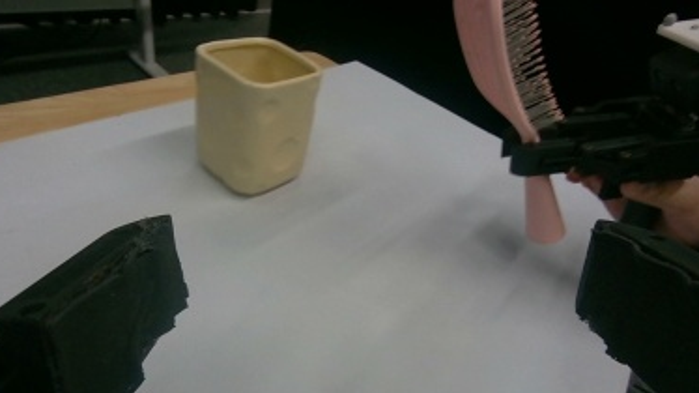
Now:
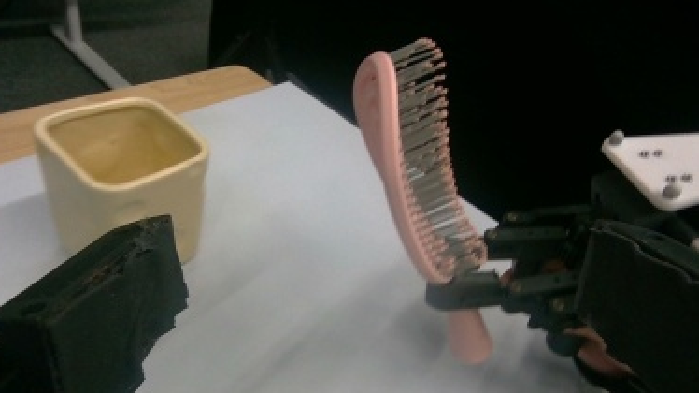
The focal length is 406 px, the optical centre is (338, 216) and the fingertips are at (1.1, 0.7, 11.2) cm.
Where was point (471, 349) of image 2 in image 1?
[546, 226]
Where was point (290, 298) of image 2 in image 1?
[380, 210]
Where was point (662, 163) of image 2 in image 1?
out of view
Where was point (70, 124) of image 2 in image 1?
[219, 52]
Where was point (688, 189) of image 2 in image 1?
out of view
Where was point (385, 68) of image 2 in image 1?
out of view
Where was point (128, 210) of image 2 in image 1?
[267, 107]
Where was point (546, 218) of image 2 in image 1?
[612, 105]
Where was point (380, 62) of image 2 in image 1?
out of view
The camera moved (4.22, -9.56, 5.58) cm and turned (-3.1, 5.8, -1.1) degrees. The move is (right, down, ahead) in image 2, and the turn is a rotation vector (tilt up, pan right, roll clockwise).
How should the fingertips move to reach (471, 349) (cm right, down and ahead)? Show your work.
Same point in image 1: (546, 226)
Lens distortion: small
Without the rotation = (546, 226) rotated by (3.1, -5.8, 1.1) degrees = (496, 207)
Parallax in y = 207 - 349 = -142 px
Pixels from centre = 207 - 216 = -9 px
Depth = (focal length * move down - pixels from centre * move ahead) / parallax = (406 * (-9.56) - (-9) * 5.58) / (-142) = (-3881.36 - (-50.22)) / (-142) = -3831.14 / (-142) = 27.0 cm
Right of the camera = (x - centre x) * depth / focal length = (471 - 338) * 27.0 / 406 = 8.8 cm
Down from the camera = (y - centre y) * depth / focal length = (349 - 216) * 27.0 / 406 = 8.8 cm
Offset = (right, down, depth) - fingertips = (8.8, 8.8, 27.0) - (1.1, 0.7, 11.2) = (7.7, 8.1, 15.8) cm
Between the fingers? no
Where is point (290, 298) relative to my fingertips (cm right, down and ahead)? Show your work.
Same point in image 1: (380, 210)
Lens distortion: small
Without the rotation = (380, 210) rotated by (3.1, -5.8, 1.1) degrees = (339, 188)
Parallax in y = 188 - 298 = -110 px
Pixels from centre = 188 - 216 = -28 px
Depth = (focal length * move down - pixels from centre * move ahead) / parallax = (406 * (-9.56) - (-28) * 5.58) / (-110) = (-3881.36 - (-156.24)) / (-110) = -3725.12 / (-110) = 33.9 cm
Right of the camera = (x - centre x) * depth / focal length = (290 - 338) * 33.9 / 406 = -4.0 cm
Down from the camera = (y - centre y) * depth / focal length = (298 - 216) * 33.9 / 406 = 6.8 cm
Offset = (right, down, depth) - fingertips = (-4.0, 6.8, 33.9) - (1.1, 0.7, 11.2) = (-5.1, 6.1, 22.7) cm
Between the fingers? no
